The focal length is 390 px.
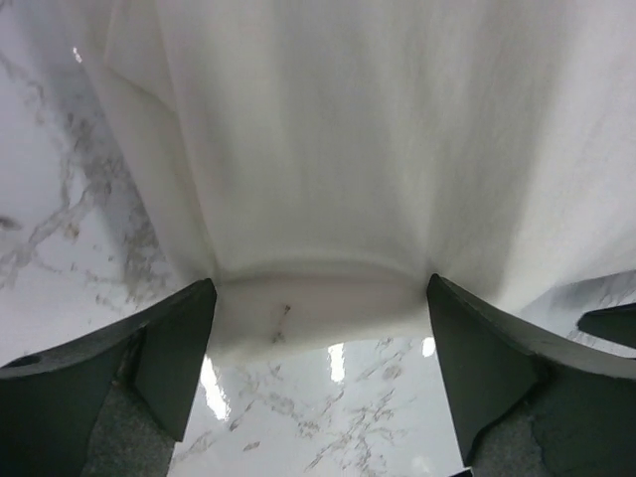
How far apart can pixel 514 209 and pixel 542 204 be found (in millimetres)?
15

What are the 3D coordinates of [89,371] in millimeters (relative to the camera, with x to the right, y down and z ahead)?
(-43, 24, 72)

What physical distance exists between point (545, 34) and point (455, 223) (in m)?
0.076

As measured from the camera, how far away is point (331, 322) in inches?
6.70

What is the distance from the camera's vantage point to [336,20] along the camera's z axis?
0.386ft

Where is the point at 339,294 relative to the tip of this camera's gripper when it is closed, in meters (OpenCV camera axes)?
(0.008, 0.005, 0.019)

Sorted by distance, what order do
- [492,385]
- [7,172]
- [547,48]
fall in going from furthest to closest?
1. [547,48]
2. [7,172]
3. [492,385]

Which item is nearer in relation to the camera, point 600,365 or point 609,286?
point 600,365

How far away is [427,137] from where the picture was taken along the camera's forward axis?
14.8 cm

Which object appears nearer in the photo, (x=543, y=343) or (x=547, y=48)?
(x=543, y=343)

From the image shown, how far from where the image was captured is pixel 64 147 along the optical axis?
0.118 meters

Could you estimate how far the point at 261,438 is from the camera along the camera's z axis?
22.6 cm

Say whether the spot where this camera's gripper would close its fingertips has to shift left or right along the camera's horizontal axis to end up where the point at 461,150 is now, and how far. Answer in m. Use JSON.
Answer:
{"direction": "right", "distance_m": 0.056}

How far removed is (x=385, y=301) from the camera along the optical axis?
174 millimetres

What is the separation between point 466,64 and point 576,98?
0.167 ft

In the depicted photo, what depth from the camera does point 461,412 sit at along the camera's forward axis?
114 mm

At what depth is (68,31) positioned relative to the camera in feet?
0.342

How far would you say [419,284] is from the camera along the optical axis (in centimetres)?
17.5

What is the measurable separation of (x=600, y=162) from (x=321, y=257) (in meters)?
0.131

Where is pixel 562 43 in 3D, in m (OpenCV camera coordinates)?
(0.086, -0.070, 0.138)

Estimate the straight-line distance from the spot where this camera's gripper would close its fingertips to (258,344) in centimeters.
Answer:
4.1

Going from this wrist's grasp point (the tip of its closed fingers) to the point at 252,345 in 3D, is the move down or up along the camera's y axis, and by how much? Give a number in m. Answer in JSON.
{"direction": "down", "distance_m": 0.027}

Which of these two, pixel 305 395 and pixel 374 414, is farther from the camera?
pixel 374 414

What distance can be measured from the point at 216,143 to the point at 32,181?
2.28 inches

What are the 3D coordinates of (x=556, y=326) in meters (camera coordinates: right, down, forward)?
(0.155, 0.058, 0.256)

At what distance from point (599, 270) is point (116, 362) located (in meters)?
0.249

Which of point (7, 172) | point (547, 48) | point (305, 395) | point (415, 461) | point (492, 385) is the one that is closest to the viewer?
point (492, 385)
